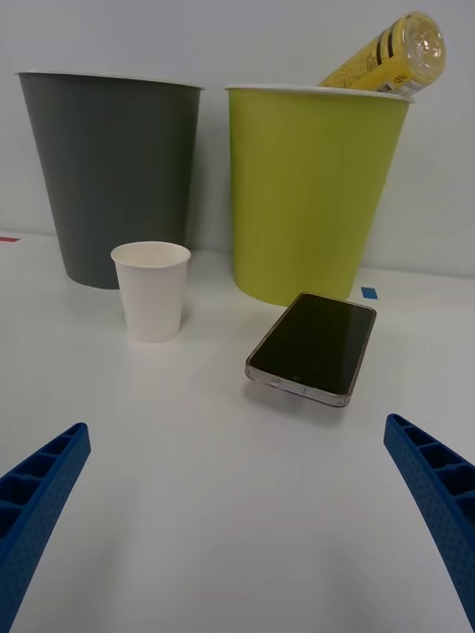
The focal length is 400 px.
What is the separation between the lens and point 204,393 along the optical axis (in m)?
0.327

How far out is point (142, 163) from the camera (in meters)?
0.417

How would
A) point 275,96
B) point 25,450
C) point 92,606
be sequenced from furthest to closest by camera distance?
point 275,96 → point 25,450 → point 92,606

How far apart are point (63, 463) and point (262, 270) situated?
376mm

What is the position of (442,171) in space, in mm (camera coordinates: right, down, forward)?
(281, -199, 540)

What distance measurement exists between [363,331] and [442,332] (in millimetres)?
151

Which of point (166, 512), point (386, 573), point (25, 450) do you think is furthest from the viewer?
point (25, 450)

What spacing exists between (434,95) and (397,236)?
187 mm

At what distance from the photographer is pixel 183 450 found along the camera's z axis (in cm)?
27.1

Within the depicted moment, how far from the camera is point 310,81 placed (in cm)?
50.2

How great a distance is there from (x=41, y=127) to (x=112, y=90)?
3.52 inches

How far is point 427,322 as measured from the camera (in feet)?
1.538

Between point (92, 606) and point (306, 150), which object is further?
point (306, 150)

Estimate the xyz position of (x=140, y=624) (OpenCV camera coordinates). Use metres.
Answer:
(-0.044, 0.139, 0.178)

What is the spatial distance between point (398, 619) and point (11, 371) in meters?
0.319

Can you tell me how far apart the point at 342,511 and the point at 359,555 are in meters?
0.027

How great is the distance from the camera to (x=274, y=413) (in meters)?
0.311

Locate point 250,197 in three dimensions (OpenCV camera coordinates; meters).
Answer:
(0.014, -0.131, 0.438)

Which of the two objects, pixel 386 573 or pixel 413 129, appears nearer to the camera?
pixel 386 573

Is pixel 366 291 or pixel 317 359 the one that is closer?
pixel 317 359

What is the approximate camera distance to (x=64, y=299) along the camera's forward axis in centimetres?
46.1

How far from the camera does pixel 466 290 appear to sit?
57.1 cm

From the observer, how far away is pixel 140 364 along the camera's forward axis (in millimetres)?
356
